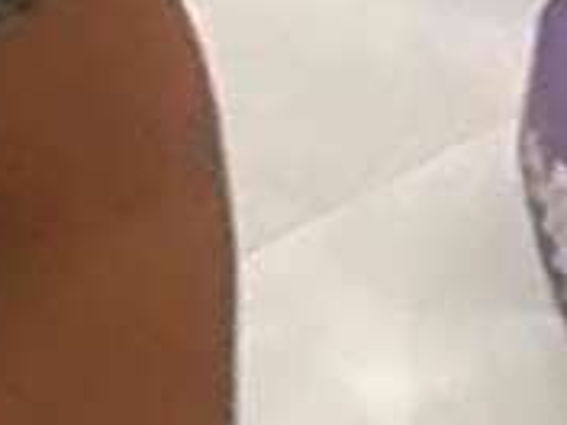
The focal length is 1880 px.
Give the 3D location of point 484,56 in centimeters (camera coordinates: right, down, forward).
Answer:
(16.5, -12.8, 153.1)

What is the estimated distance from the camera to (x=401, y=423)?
1450 millimetres

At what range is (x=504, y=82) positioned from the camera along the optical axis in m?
1.522

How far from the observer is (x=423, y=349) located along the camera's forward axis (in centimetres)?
145.8

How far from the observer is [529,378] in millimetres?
1420

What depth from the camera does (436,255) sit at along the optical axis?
1467 mm

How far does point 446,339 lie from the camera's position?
1.452 meters

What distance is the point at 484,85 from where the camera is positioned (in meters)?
1.525

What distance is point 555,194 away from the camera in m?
1.297

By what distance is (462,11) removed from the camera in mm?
1548
